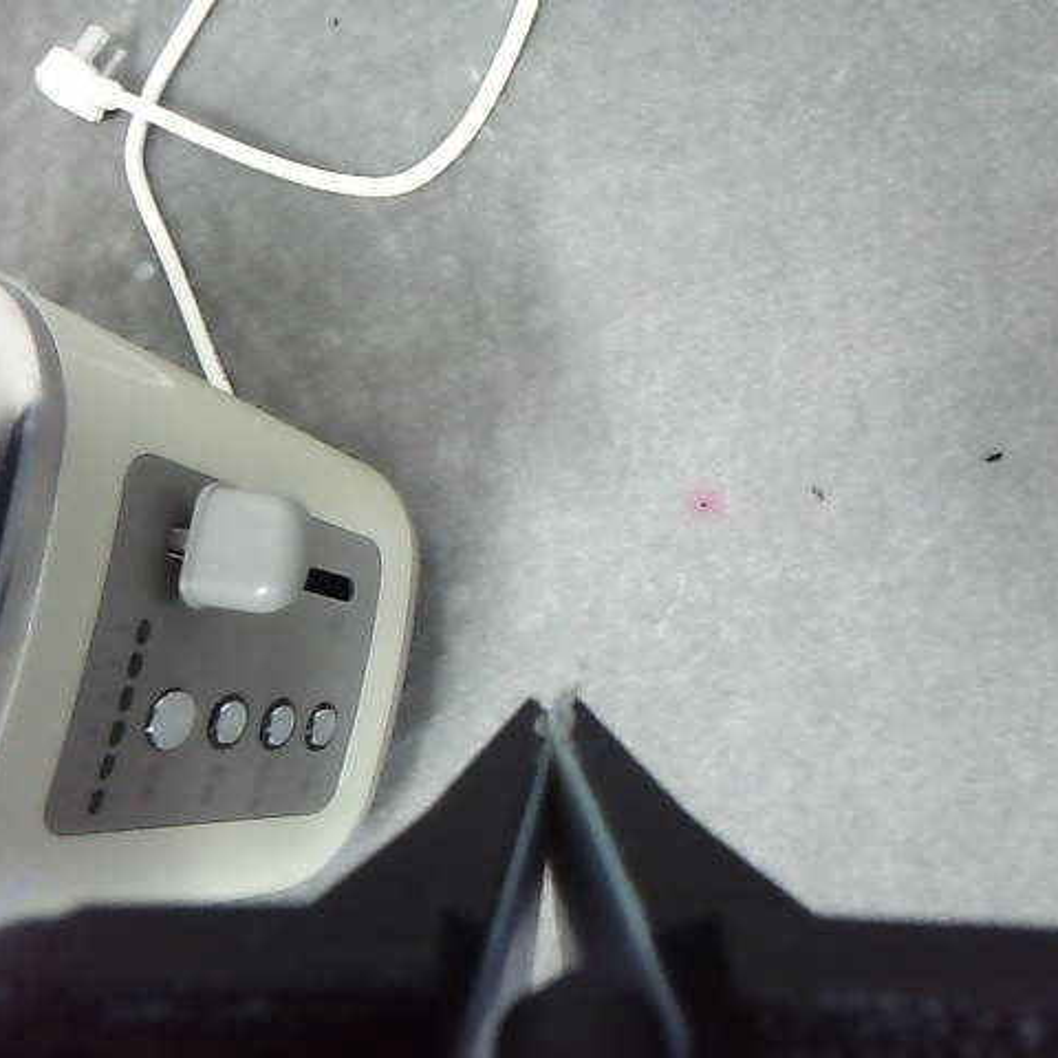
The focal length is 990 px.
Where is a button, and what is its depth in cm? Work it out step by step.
Position in the image: (173, 710)
Opposite edges: (163, 747), (179, 690)
Size in pixels = sqrt((179 - 163)^2 + (747 - 690)^2) = 59 px
Physical size ≈ 1.4 cm
Distance = focal length * physical size / size in pixels = 990 * 1.4 / 59 = 23.5 cm
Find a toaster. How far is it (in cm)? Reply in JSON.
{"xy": [135, 596], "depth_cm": 22.2}
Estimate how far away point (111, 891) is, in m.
0.226
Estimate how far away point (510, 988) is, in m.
0.094
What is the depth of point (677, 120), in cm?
37.0
